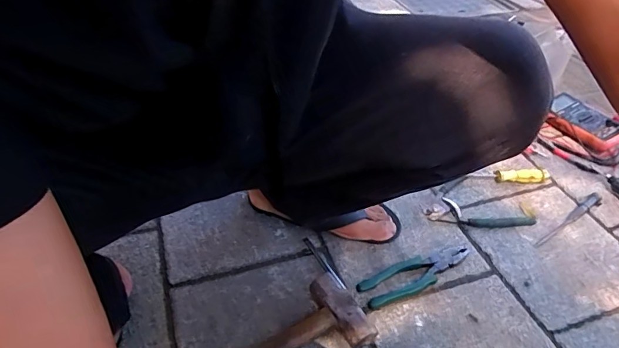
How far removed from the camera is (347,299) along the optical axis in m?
0.58

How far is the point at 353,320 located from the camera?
1.838 feet

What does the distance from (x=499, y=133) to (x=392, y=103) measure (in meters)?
0.10

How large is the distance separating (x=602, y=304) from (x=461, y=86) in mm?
498

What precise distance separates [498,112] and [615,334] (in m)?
0.46

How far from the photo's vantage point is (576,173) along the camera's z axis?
33.79 inches

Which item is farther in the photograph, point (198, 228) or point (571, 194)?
point (571, 194)

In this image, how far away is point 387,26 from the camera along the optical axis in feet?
1.39

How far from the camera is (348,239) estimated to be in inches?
27.81

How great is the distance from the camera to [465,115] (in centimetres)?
36.8

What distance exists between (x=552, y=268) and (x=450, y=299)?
0.19 metres

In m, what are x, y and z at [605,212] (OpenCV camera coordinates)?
(0.549, 0.071, 0.787)

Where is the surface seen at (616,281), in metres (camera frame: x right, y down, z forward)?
(0.484, 0.169, 0.669)

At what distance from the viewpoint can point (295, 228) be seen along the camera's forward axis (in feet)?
2.36

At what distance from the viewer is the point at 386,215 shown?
0.72 m

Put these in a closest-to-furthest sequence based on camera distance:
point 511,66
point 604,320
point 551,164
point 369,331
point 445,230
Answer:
point 511,66
point 369,331
point 604,320
point 445,230
point 551,164

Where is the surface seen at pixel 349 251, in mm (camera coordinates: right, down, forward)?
(65, 127, 692)

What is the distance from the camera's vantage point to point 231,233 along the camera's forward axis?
0.71 metres

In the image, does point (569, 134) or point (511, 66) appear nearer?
point (511, 66)

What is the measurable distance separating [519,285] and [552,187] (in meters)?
0.27

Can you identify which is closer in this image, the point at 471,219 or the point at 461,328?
the point at 461,328

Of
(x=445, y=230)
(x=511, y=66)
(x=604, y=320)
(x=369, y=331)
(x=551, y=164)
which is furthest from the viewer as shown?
(x=551, y=164)

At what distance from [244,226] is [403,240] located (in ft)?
0.89
